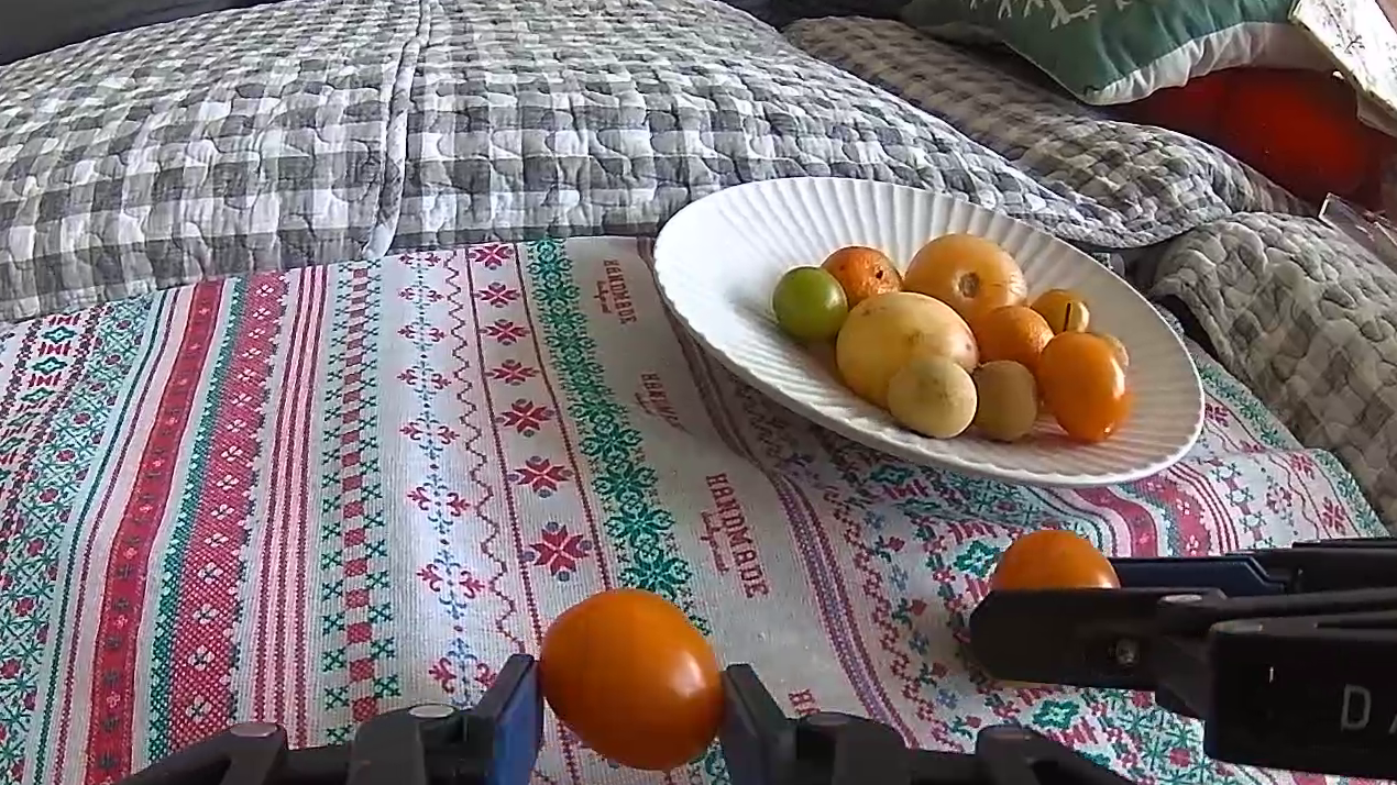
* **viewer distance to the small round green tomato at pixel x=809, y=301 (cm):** 28
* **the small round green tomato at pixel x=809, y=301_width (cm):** 3
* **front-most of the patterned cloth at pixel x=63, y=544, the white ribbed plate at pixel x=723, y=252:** patterned cloth
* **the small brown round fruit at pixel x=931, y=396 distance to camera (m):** 0.24
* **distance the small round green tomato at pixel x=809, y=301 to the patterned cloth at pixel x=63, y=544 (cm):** 26
